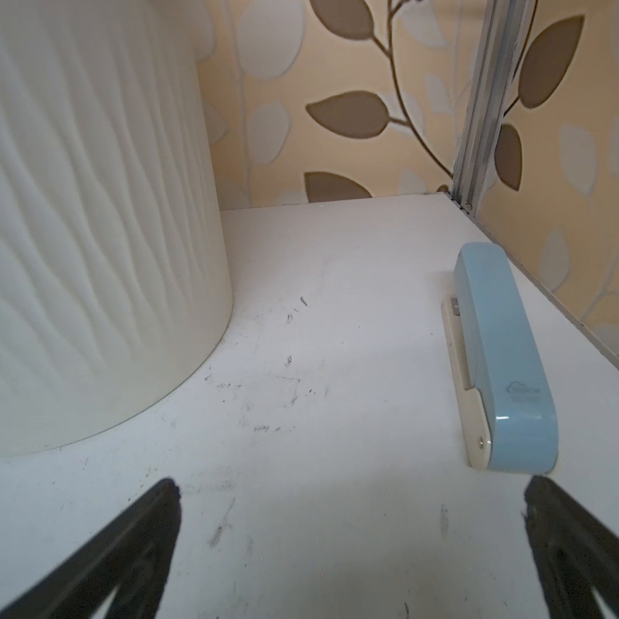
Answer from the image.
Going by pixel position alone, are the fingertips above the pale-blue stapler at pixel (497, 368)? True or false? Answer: False.
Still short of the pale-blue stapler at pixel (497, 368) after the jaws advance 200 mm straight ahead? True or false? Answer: false
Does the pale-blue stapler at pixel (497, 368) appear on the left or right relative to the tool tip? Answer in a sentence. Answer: The lateral correction needed for the pale-blue stapler at pixel (497, 368) is to the right.
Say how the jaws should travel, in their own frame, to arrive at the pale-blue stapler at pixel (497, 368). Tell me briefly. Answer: Move 82 mm right, 31 mm down and 94 mm forward.
